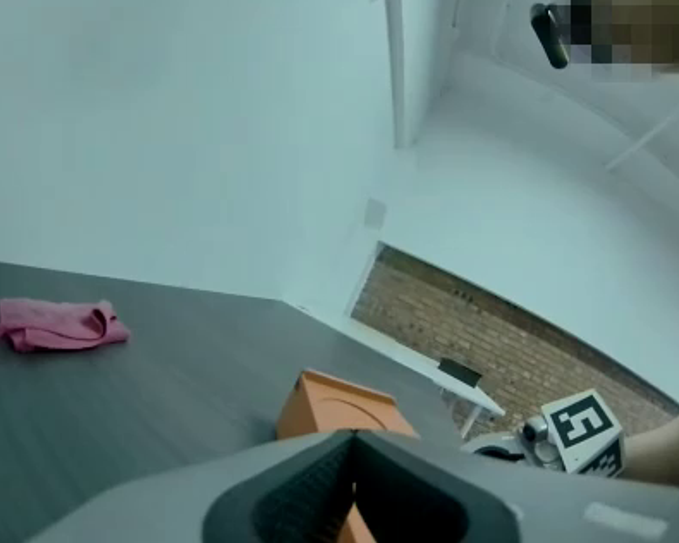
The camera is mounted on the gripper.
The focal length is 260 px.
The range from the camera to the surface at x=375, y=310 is 1945 mm.
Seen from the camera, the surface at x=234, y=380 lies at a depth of 329 mm.
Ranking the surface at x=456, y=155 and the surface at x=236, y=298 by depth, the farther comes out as the surface at x=456, y=155.
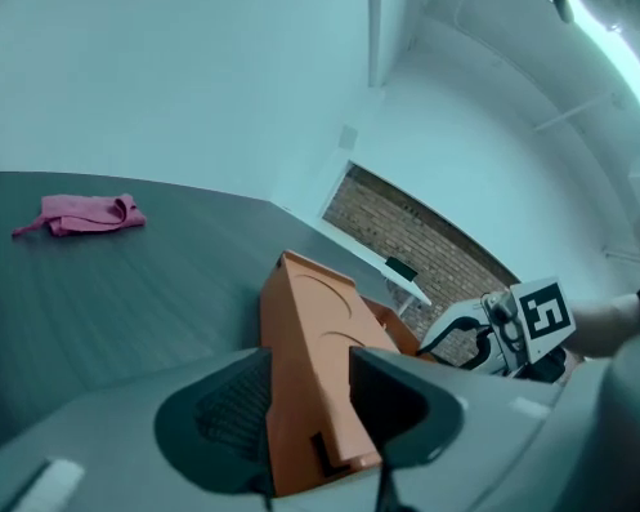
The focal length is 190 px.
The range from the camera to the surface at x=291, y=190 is 1312 mm.
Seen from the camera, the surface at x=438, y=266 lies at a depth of 1789 mm.
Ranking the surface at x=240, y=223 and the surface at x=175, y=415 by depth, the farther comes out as the surface at x=240, y=223.
